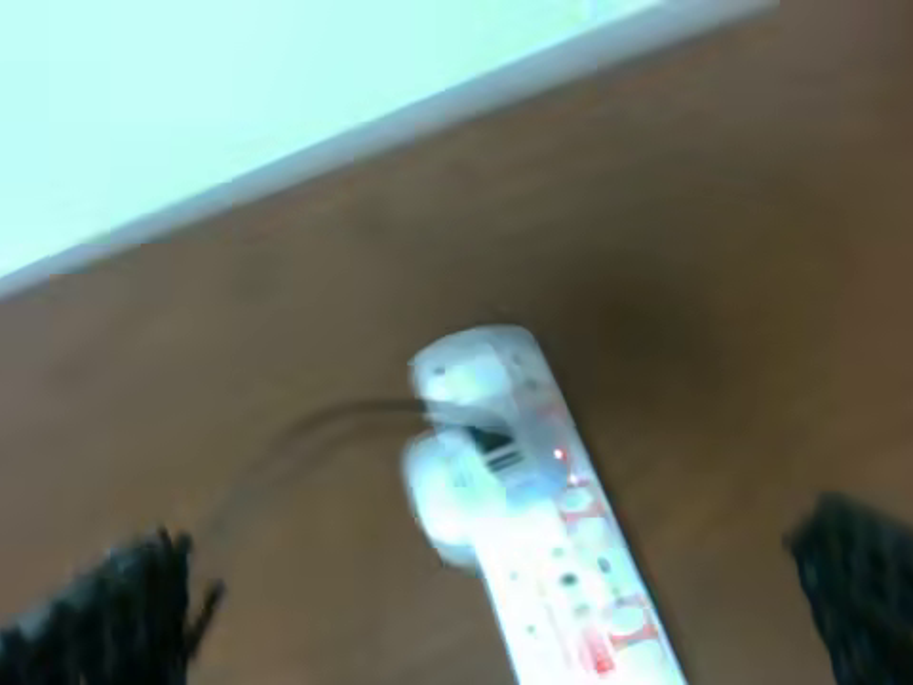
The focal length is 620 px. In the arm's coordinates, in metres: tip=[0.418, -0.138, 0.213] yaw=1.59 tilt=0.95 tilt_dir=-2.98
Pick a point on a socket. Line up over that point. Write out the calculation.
Socket: pixel (562, 554)
Where the gripper would land: (560, 640)
Error right in the picture: about 0.003 m
Error up in the picture: about 0.035 m
Picture right, in the arm's axes = (cos(yaw), sin(yaw)) = (cos(1.59), sin(1.59)) = (-0.019, 1.000)
Picture up, in the arm's axes = (-sin(yaw), cos(yaw)) = (-1.000, -0.019)
Move = error right * picture right + error up * picture up = 0.003 * (-0.019, 1.000) + 0.035 * (-1.000, -0.019) = (-0.035, 0.002) m
Goal = tip + move = (0.418, -0.138) + (-0.035, 0.002) = (0.383, -0.136) m
Distance to move = sqrt((-0.035)^2 + 0.002^2) = 0.035 m
Lined up before moving (within 0.02 m)? 0.035 >= 0.02, so no
